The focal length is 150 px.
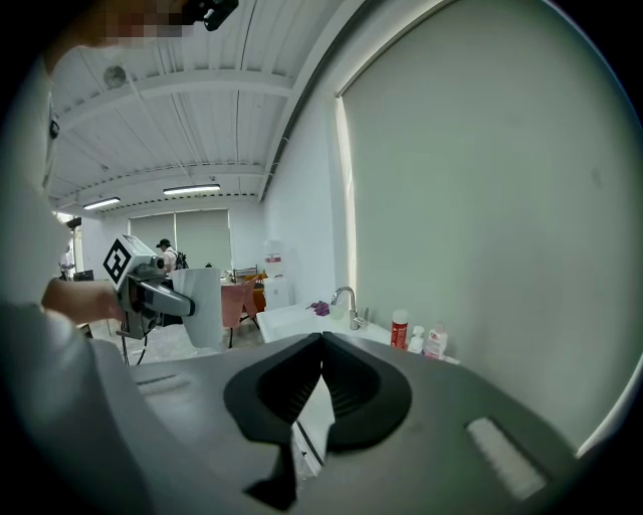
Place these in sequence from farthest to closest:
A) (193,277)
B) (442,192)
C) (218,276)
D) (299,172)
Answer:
1. (299,172)
2. (442,192)
3. (218,276)
4. (193,277)

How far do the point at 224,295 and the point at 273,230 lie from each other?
5.454 feet

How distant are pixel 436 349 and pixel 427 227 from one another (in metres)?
0.488

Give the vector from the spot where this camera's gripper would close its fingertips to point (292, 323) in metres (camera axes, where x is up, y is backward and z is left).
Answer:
(-0.376, -0.810, 0.174)

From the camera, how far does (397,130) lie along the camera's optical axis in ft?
2.044

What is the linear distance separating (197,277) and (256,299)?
2341 millimetres

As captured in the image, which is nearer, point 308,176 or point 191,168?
point 308,176

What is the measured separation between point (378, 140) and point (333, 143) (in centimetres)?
35.9

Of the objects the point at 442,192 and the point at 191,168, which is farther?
the point at 191,168

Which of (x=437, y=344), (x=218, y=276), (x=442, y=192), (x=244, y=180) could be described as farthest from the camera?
(x=244, y=180)

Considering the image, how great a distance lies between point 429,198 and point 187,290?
0.827 meters

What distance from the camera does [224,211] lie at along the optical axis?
4100 mm

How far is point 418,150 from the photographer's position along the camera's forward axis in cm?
55.7

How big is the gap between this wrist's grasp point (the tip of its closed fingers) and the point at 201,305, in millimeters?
181

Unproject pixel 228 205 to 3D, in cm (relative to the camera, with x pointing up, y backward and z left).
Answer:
(153.1, -405.9, 279.7)

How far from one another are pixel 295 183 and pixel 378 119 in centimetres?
108.6

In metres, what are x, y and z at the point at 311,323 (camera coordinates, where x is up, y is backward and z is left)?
(-0.426, -0.919, 0.059)

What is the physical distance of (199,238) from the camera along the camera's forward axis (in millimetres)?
3803

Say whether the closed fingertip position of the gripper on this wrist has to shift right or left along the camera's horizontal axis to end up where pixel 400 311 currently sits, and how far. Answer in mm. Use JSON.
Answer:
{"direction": "right", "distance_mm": 314}

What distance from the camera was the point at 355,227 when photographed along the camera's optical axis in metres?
1.041

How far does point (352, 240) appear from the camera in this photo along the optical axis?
1.058 metres

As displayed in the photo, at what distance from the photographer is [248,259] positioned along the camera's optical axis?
174.40 inches

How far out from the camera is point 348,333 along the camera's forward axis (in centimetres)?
76.2

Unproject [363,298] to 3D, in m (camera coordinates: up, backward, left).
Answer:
(-0.292, -1.019, -0.293)

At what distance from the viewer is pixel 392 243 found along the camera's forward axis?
77.4cm

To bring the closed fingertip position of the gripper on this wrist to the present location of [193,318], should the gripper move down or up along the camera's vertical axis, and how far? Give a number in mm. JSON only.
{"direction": "down", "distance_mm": 33}

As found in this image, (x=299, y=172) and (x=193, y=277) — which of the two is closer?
(x=193, y=277)
